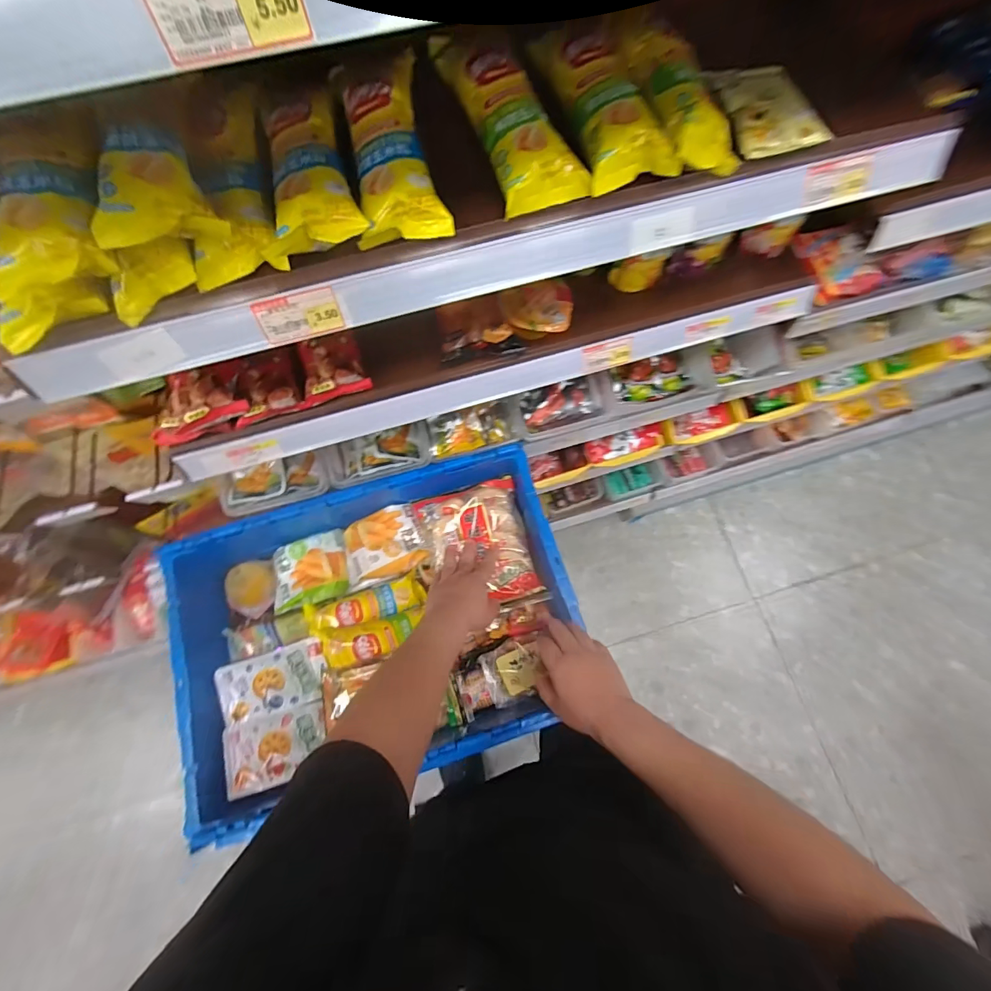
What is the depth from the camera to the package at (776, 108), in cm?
43.6
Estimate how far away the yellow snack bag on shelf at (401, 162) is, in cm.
39.2
